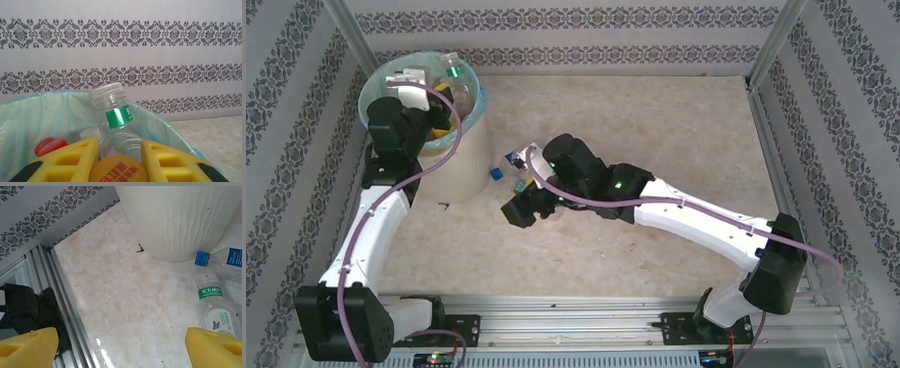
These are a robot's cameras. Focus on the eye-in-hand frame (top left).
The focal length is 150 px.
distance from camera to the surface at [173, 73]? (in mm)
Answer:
509mm.
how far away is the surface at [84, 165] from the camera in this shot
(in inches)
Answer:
2.4in.
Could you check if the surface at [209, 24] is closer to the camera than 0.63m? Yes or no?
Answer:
Yes.
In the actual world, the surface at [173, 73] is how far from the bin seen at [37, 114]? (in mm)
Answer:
435mm.
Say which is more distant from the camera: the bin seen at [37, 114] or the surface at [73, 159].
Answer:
The bin seen at [37, 114].
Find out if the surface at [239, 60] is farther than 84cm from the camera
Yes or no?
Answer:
No.
